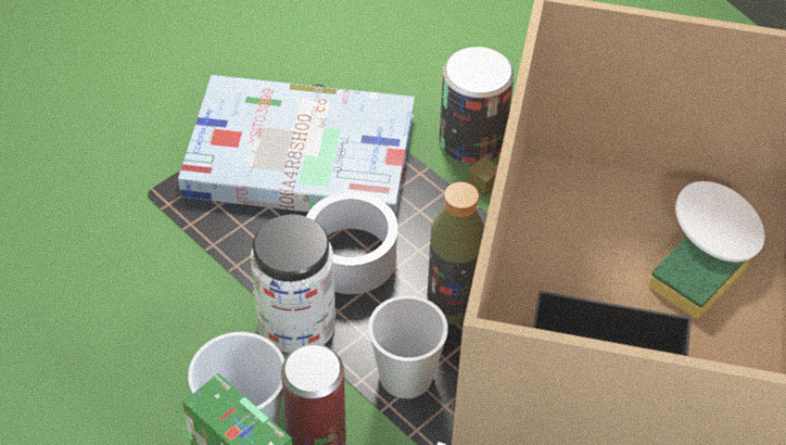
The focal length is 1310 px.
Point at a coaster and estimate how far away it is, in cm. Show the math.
Location: (719, 222)
Edge pixels: (685, 187), (754, 256)
Size in pixels = sqrt((754 - 685)^2 + (256 - 187)^2) = 98 px
Real size: about 9.7 cm
Distance from the camera = focal length * real size / size in pixels = 1310 * 9.7 / 98 = 129.7 cm
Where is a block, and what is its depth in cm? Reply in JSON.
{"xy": [483, 176], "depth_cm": 137.3}
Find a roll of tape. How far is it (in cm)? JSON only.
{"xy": [367, 220], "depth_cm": 134.0}
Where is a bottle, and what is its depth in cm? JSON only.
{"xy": [454, 251], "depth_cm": 119.3}
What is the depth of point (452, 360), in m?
1.255
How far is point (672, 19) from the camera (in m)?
1.241
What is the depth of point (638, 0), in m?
1.592
